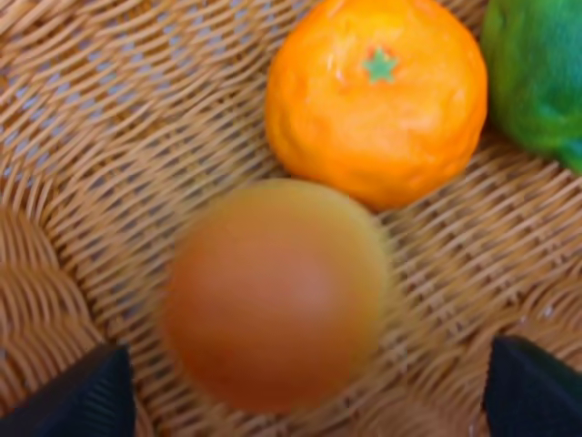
In the actual world, point (x=436, y=82) is how far from the green oval fruit near (x=536, y=76)? [meters] Leave out the unit.
0.037

In the actual world, point (x=247, y=138) is how far from point (x=324, y=56)? [meters] Leave out the unit.
0.047

In the actual world, point (x=87, y=286) is how far from point (x=529, y=213)? [meters] Leave out the unit.
0.167

In the actual world, point (x=260, y=53) is how far from point (x=552, y=152)? [meters] Leave out the unit.
0.117

